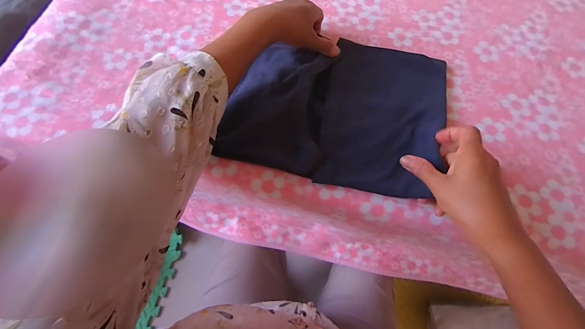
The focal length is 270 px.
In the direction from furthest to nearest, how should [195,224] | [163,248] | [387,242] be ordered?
[195,224]
[387,242]
[163,248]

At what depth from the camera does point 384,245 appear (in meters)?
0.532

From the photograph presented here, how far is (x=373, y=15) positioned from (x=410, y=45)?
0.088 m

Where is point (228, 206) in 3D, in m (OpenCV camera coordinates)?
(-0.130, 0.085, 0.552)

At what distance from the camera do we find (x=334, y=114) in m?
0.387

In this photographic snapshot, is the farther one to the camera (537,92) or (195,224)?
(195,224)

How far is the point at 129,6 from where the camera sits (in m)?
0.480

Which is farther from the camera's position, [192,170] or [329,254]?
[329,254]

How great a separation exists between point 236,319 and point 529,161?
0.447m

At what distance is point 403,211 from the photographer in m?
0.347

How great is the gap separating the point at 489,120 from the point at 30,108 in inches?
26.37

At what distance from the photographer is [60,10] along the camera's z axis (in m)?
0.463

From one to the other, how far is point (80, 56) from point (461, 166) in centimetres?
56.0

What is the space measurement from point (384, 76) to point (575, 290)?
480mm

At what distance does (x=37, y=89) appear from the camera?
0.402m

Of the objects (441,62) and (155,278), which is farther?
(441,62)

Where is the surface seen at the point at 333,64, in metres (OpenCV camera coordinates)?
(0.064, -0.155, 0.421)

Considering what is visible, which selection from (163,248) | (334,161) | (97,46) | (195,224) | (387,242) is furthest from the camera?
(195,224)

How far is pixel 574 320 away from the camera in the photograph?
0.800ft

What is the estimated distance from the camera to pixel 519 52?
1.524 ft

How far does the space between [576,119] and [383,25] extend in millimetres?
334

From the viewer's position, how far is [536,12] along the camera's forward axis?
50.7 cm

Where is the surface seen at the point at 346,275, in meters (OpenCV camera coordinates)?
(0.116, 0.237, 0.579)
